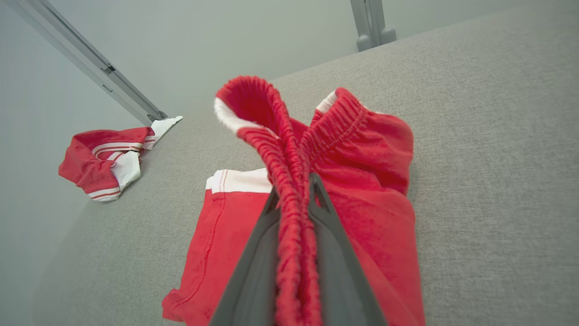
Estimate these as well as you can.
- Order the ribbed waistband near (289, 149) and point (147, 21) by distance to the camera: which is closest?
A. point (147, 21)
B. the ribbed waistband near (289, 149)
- B.
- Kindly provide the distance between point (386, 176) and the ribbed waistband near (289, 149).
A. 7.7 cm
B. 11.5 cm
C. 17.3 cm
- A.
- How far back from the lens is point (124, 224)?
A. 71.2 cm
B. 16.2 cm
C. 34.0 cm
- C.
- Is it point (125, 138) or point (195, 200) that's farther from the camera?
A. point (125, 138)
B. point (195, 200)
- A.
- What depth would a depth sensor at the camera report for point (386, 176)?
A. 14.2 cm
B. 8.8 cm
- A.
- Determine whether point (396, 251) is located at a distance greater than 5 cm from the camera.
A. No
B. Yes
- B.
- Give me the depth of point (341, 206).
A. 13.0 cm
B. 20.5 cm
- A.
